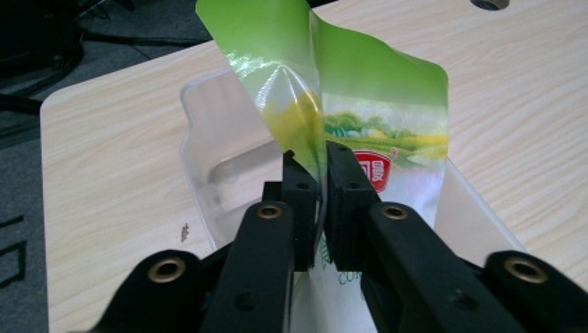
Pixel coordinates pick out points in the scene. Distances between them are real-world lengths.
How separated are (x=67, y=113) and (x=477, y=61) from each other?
453 mm

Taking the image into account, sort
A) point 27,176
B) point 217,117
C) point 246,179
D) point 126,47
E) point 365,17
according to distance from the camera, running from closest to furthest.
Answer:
point 217,117, point 246,179, point 365,17, point 27,176, point 126,47

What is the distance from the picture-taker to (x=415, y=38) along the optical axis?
356 millimetres

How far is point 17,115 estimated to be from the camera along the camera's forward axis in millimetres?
1191

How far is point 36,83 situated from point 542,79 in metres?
1.661

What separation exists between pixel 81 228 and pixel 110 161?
66 millimetres

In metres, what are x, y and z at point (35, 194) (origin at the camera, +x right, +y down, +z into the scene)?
(-0.908, 0.099, 1.047)

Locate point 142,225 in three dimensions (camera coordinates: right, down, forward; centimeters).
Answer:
(-13.1, 5.1, 25.8)

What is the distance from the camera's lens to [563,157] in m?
0.273

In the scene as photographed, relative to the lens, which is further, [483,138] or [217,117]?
[483,138]

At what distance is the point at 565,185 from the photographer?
26.1 cm

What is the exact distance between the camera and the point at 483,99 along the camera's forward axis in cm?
30.9

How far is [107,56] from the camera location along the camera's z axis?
1.311 meters

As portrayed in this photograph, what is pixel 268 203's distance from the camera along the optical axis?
7.8 centimetres

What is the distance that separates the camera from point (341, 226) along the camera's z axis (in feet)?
0.275

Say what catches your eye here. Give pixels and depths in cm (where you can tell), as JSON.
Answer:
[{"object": "tray", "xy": [208, 160], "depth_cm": 26.8}, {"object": "pouch", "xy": [375, 118]}]

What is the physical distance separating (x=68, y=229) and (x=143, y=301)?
268mm
